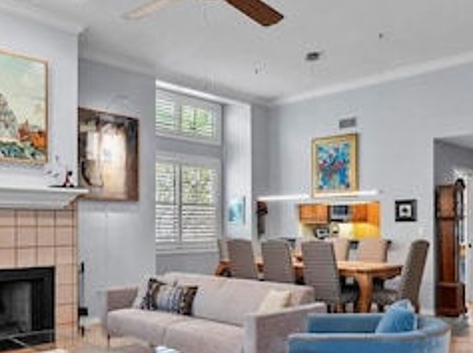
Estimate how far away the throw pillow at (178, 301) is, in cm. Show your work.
Edge pixels: (154, 298), (196, 298)
Real size ≈ 36.1 cm
Apparent size = 196 − 154 = 42 px
Focal length ≈ 540 px
Distance = focal length × real size ÷ apparent size = 540 × 36.1 ÷ 42 = 464.1 cm
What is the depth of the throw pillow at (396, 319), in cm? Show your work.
Edge pixels: (376, 327), (417, 327)
Real size ≈ 21.4 cm
Apparent size = 417 − 376 = 41 px
Distance = focal length × real size ÷ apparent size = 540 × 21.4 ÷ 41 = 281.9 cm
